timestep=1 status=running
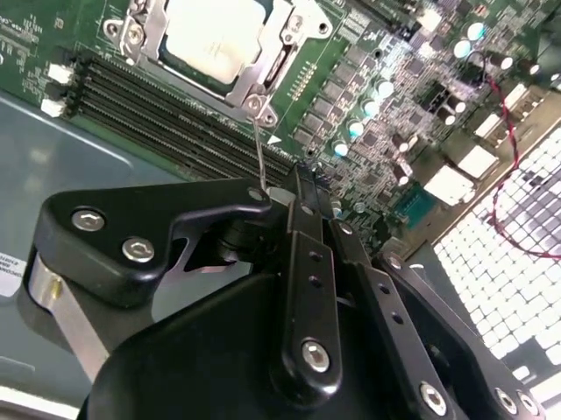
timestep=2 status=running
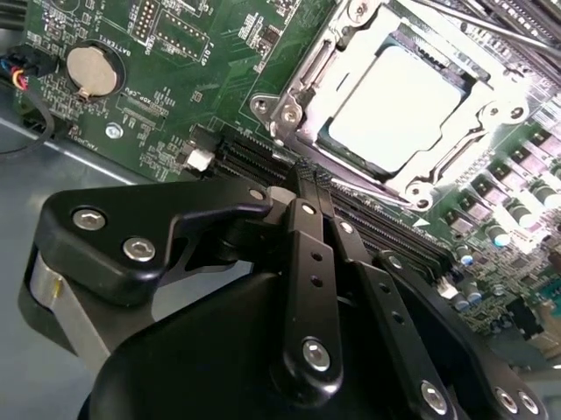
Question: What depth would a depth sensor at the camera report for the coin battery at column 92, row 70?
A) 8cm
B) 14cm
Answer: B

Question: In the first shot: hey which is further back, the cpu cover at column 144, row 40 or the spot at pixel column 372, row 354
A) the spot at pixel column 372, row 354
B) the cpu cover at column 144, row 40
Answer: B

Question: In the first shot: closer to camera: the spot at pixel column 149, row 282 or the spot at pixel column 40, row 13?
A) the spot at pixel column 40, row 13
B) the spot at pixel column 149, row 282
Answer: B

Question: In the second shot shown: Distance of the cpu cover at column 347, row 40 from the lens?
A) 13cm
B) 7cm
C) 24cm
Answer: A

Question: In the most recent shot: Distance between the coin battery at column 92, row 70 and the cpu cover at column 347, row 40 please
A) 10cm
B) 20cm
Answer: A

